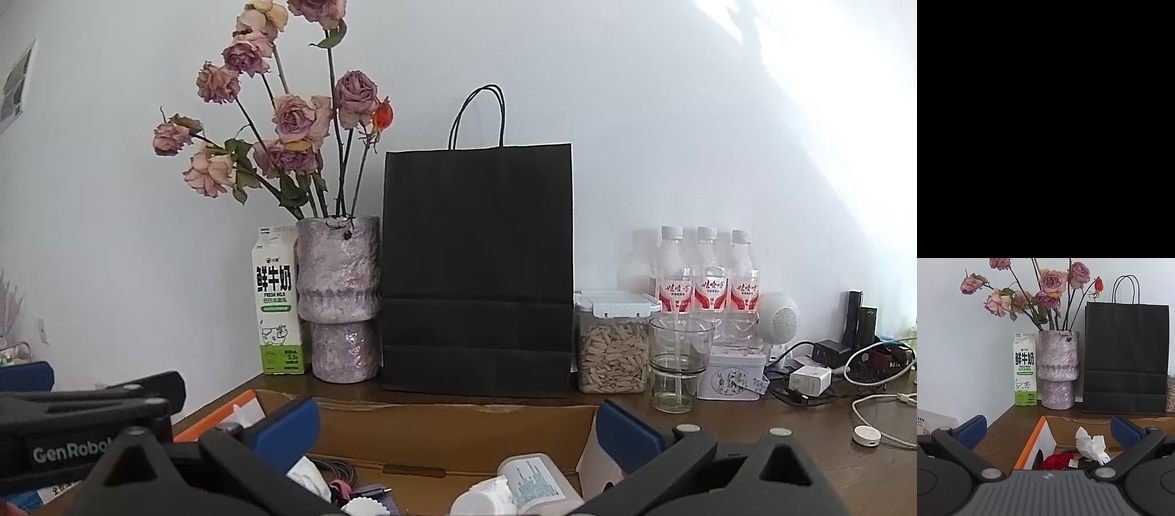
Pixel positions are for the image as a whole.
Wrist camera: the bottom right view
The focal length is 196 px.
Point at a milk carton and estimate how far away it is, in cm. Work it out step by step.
Position in the image: (1025, 370)
Endpoints: (1024, 333), (1025, 405)
Size in the image = sqrt((1025 - 1024)**2 + (405 - 333)**2) = 72 px
Real size ~ 23.3 cm
Depth = focal length * real size / size in the image = 196 * 23.3 / 72 = 63.4 cm
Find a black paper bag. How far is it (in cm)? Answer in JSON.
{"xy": [1126, 361], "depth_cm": 52.6}
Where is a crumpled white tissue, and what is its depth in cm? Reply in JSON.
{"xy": [1091, 444], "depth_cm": 23.3}
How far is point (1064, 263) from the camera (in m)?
0.614
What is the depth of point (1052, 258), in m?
0.619
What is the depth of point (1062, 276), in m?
0.450
